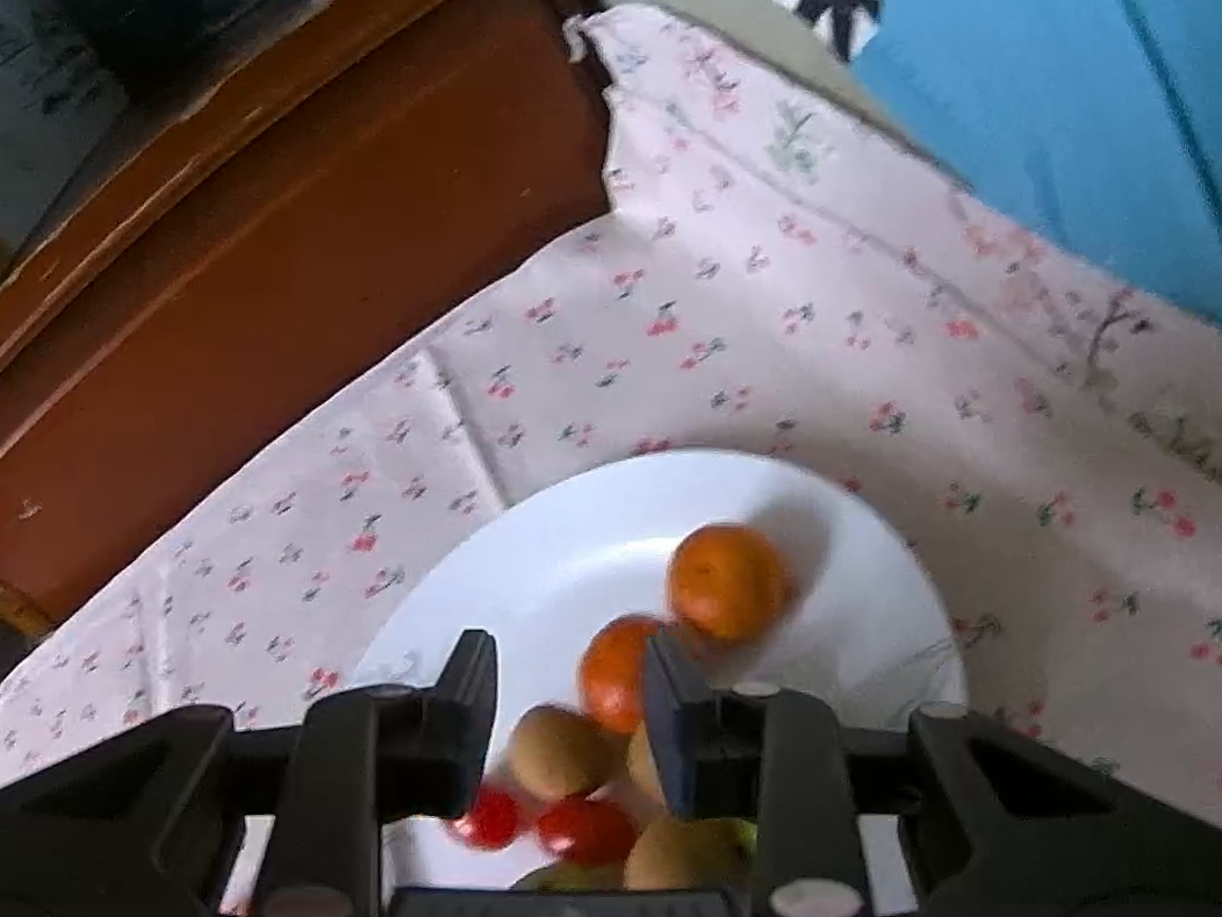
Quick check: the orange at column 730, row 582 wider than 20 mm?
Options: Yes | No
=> Yes
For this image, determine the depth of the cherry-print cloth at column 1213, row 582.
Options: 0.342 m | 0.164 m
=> 0.164 m
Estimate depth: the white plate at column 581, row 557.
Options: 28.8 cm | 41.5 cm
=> 28.8 cm
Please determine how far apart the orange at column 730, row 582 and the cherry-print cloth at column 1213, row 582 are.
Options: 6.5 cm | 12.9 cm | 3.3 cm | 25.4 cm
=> 12.9 cm
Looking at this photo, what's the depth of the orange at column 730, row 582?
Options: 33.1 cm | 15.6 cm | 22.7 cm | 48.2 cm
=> 22.7 cm
